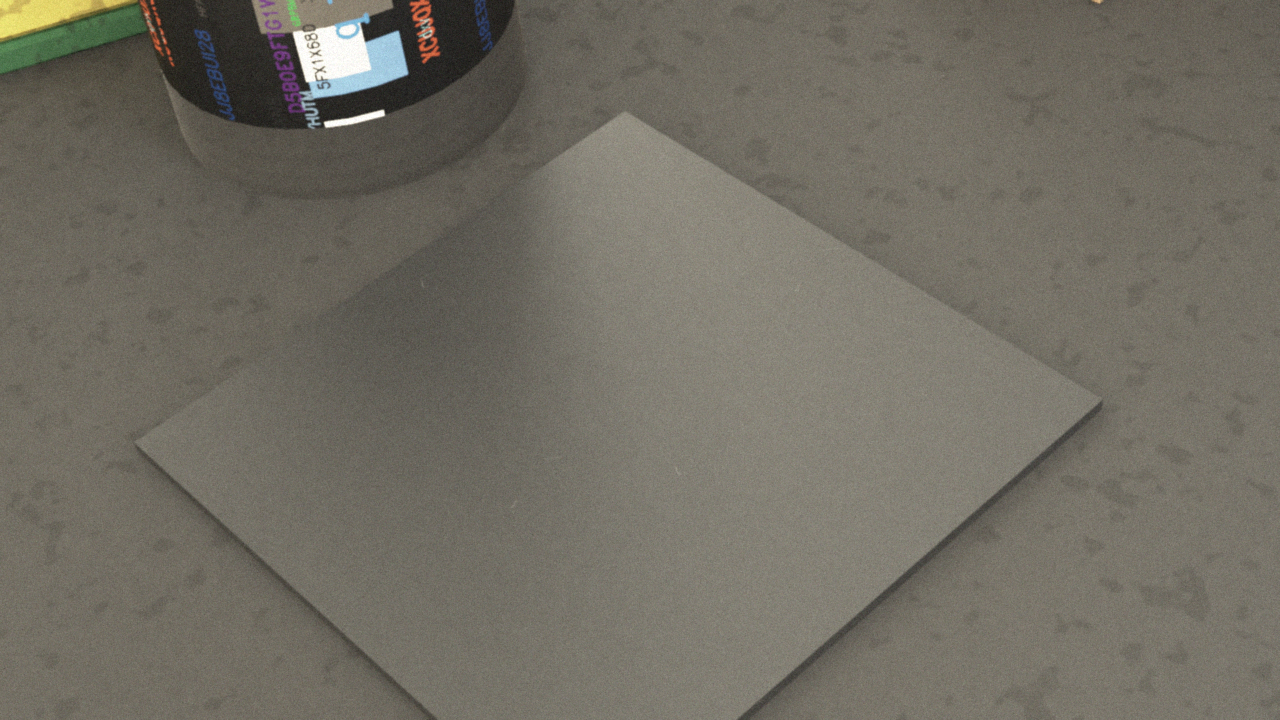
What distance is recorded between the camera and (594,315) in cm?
30.8

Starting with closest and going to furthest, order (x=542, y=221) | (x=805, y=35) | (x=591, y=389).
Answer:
(x=591, y=389)
(x=542, y=221)
(x=805, y=35)

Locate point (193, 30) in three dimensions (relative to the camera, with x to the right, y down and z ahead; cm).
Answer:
(-6.8, -5.0, 31.7)

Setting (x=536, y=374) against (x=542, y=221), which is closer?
(x=536, y=374)

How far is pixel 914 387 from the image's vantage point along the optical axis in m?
0.292

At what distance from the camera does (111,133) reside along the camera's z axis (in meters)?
0.354

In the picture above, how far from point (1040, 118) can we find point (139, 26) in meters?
0.160

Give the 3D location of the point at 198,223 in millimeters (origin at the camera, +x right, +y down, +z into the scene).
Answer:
(-72, -22, 335)

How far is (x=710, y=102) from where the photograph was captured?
1.128 feet

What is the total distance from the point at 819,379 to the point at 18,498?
0.381 ft

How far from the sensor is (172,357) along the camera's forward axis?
314 mm

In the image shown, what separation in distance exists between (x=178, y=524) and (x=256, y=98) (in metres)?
0.072

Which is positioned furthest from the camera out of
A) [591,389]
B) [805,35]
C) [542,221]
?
[805,35]

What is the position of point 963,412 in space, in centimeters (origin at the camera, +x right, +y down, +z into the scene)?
(4.5, 0.7, 28.8)

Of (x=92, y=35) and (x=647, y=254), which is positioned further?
(x=92, y=35)

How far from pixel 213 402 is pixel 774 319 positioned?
8.3 centimetres

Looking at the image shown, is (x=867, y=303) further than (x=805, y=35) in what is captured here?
No

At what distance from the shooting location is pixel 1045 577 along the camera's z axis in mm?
269

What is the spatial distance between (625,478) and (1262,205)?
108 mm

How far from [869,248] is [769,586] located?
68 millimetres

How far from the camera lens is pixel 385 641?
0.885 feet

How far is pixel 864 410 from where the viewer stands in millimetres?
290

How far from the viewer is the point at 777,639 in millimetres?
264
